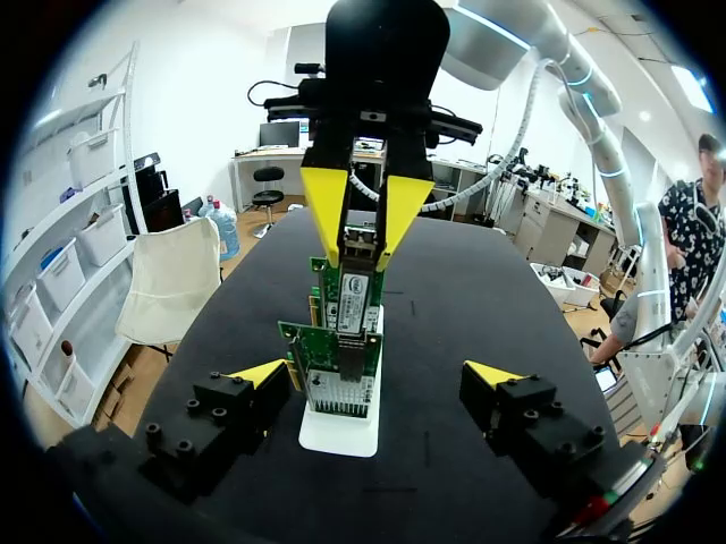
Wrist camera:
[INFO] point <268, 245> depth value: 20.1 inches
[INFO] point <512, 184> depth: 76.5 inches
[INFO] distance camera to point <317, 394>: 6.9 inches
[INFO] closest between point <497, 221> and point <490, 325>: point <490, 325>
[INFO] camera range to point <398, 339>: 12.9 inches
